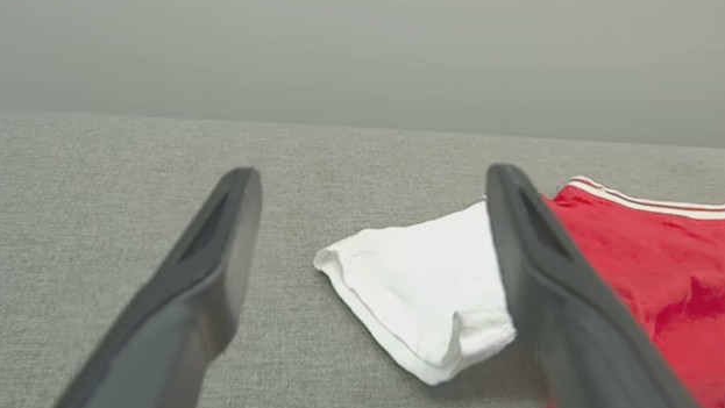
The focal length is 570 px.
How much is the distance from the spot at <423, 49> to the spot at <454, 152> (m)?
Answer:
around 0.241m
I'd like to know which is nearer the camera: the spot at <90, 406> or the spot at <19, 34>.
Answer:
the spot at <90, 406>
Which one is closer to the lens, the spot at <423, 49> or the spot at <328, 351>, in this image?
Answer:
the spot at <328, 351>
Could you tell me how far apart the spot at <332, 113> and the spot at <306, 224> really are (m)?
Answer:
around 0.351m
